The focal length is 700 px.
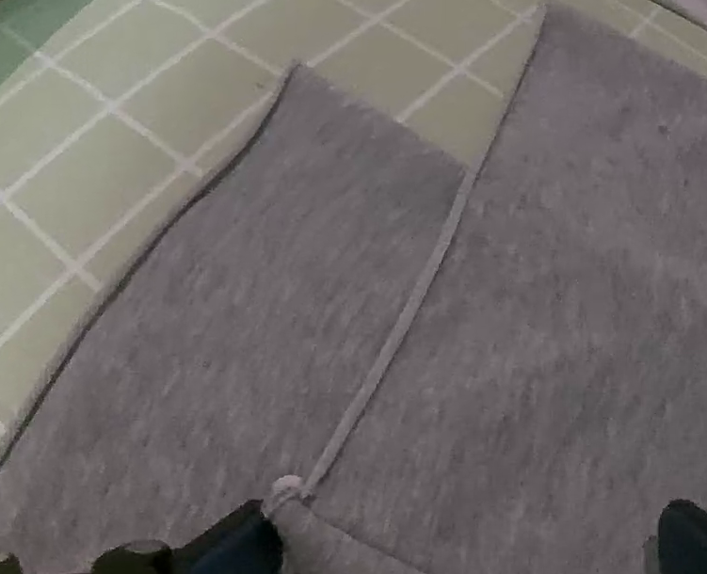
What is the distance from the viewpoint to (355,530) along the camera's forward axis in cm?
13.0

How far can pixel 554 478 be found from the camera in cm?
13.8

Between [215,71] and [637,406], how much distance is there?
0.467ft

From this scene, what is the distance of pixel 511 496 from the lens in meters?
0.136

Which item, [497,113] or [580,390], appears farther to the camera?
[497,113]

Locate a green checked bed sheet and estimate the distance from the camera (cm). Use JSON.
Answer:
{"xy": [2, 246], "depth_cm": 15.6}

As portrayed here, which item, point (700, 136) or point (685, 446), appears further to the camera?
point (700, 136)

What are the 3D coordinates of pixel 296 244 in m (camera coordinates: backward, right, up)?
(-0.162, -0.013, 0.010)

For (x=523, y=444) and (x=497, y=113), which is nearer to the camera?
(x=523, y=444)

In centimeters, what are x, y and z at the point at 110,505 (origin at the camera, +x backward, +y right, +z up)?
(-12.9, -5.0, -4.2)

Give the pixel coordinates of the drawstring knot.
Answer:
(286, 490)

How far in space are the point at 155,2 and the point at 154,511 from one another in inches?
6.04

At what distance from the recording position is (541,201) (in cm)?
17.5

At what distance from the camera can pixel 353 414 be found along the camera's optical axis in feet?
0.468

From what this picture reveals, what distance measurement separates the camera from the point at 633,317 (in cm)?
15.9

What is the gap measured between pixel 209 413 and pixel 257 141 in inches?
2.87

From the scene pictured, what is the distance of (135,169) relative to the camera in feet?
0.556

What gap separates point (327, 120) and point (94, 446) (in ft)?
0.330

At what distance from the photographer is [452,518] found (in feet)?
0.435
